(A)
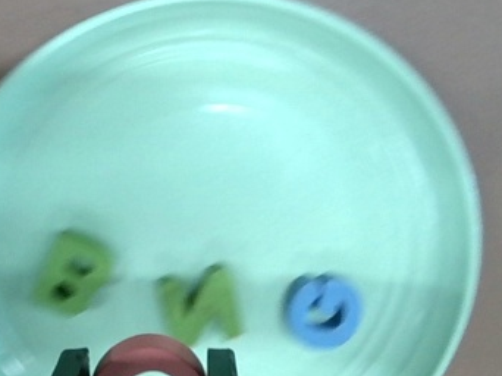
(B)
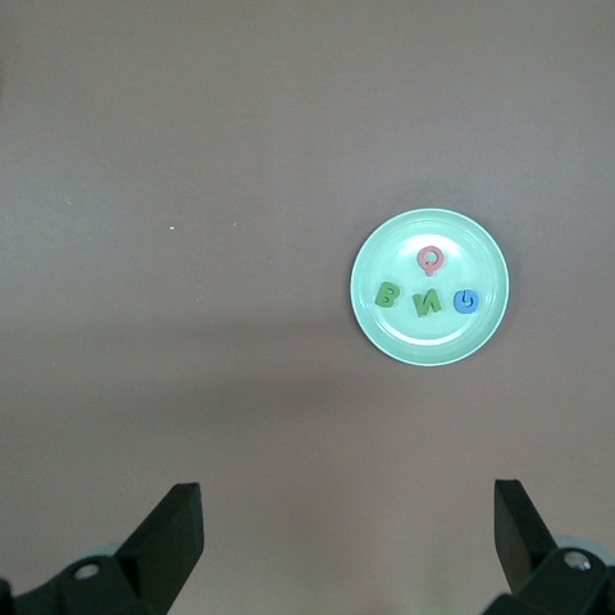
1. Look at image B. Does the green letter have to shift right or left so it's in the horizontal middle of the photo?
left
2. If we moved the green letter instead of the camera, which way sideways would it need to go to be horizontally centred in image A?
right
